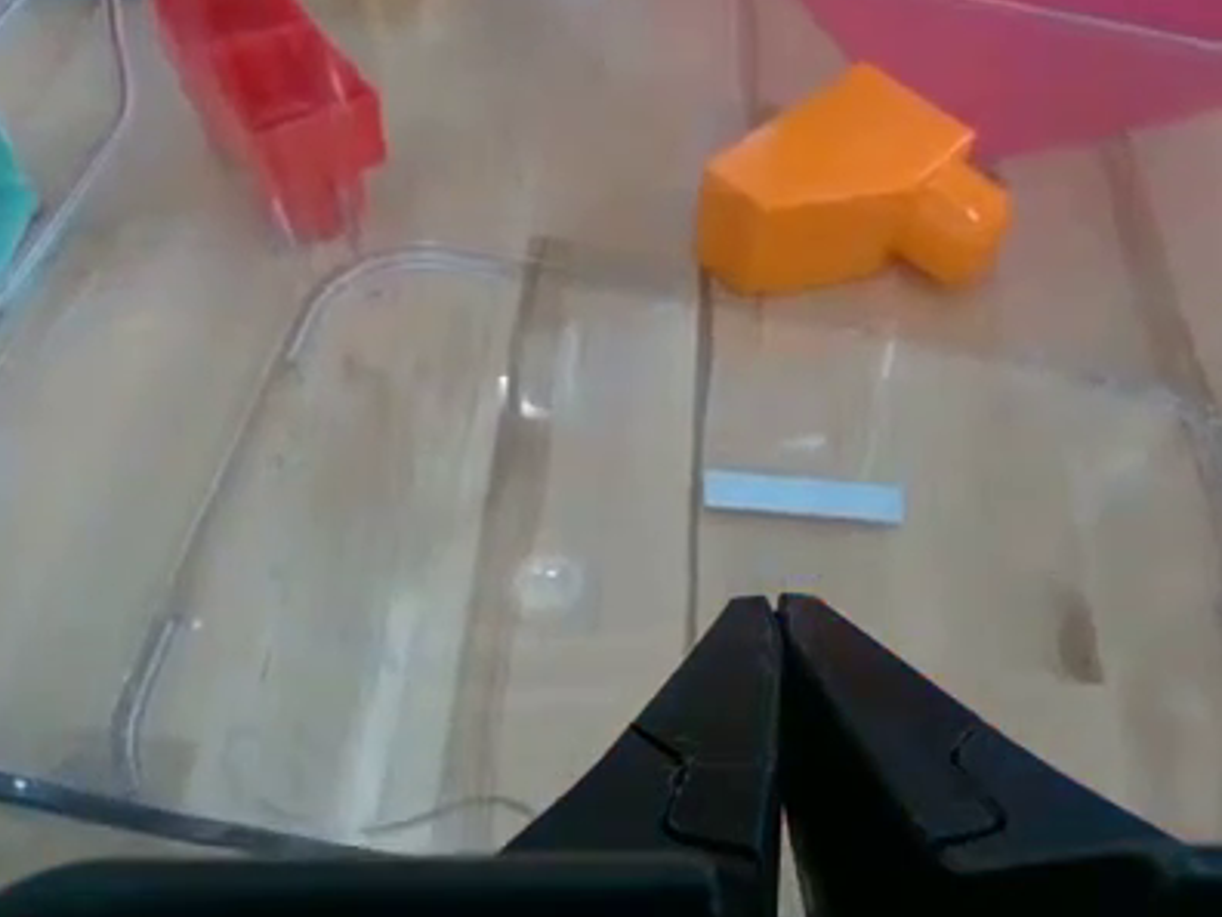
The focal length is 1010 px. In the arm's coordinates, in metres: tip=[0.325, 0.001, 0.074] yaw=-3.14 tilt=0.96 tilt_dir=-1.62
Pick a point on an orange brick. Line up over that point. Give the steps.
Orange brick: at (843, 183)
Spot straight below the gripper: (721, 859)
Error right in the image ≈ 0.028 m
Error up in the image ≈ 0.148 m
Image right, in the arm's axes = (cos(yaw), sin(yaw)) = (cos(-3.14), sin(-3.14)) = (-1.000, -0.002)
Image up, in the arm's axes = (-sin(yaw), cos(yaw)) = (0.002, -1.000)
Move = error right · image right + error up · image up = 0.028 · (-1.000, -0.002) + 0.148 · (0.002, -1.000) = (-0.028, -0.148) m
Target = tip + move = (0.325, 0.001) + (-0.028, -0.148) = (0.297, -0.147) m
Length of the move = √((-0.028)² + (-0.148)²) = 0.151 m
Lined up to begin with (within 0.02 m)? 0.151 ≥ 0.02, so no
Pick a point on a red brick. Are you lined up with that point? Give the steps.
Red brick: at (273, 72)
Spot straight below the gripper: (721, 859)
Error right in the image ≈ -0.103 m
Error up in the image ≈ 0.156 m
Image right, in the arm's axes = (cos(yaw), sin(yaw)) = (cos(-3.14), sin(-3.14)) = (-1.000, -0.002)
Image up, in the arm's axes = (-sin(yaw), cos(yaw)) = (0.002, -1.000)
Move = error right · image right + error up · image up = -0.103 · (-1.000, -0.002) + 0.156 · (0.002, -1.000) = (0.103, -0.156) m
Target = tip + move = (0.325, 0.001) + (0.103, -0.156) = (0.428, -0.155) m
Length of the move = √(0.103² + (-0.156)²) = 0.187 m
Lined up (within 0.02 m)? 0.187 ≥ 0.02, so no
